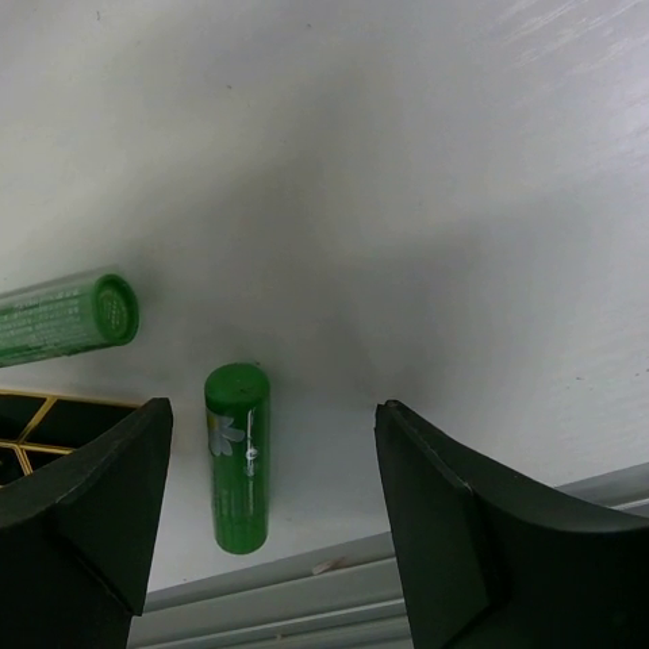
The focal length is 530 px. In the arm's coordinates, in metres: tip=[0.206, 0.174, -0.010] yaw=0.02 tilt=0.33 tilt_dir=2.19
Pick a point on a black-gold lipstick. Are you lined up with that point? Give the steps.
Black-gold lipstick: pixel (18, 436)
Spot straight below the gripper: (273, 408)
Error right in the image ≈ -0.076 m
Error up in the image ≈ -0.013 m
Image right, in the arm's axes = (cos(yaw), sin(yaw)) = (cos(0.02), sin(0.02)) = (1.000, 0.020)
Image up, in the arm's axes = (-sin(yaw), cos(yaw)) = (-0.020, 1.000)
Move = error right × image right + error up × image up = -0.076 × (1.000, 0.020) + (-0.013) × (-0.020, 1.000) = (-0.076, -0.015) m
New position = tip + move = (0.206, 0.174) + (-0.076, -0.015) = (0.130, 0.159) m
Length of the move = √((-0.076)² + (-0.015)²) = 0.077 m
Lined up (within 0.02 m)? 0.077 ≥ 0.02, so no
